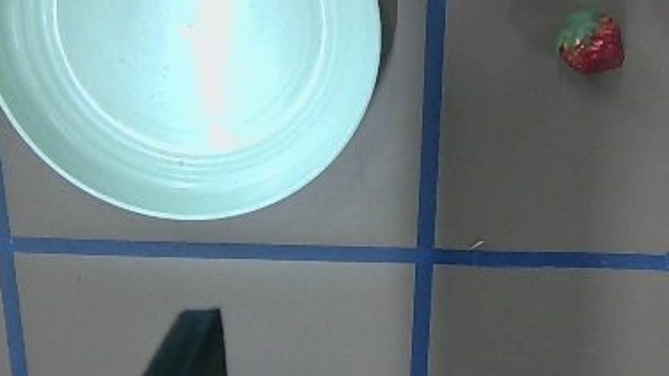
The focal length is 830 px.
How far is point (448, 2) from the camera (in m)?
0.428
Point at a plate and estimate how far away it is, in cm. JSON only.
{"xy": [176, 9], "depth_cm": 42.3}
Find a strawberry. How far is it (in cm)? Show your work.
Location: (590, 45)
Opposite edges: (557, 46), (620, 37)
Size in the image = sqrt((620 - 557)^2 + (46 - 37)^2) = 64 px
True size ≈ 3.1 cm
Depth = focal length * true size / size in the image = 830 * 3.1 / 64 = 40.2 cm
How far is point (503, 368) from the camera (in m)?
0.497
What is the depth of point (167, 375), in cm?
11.9
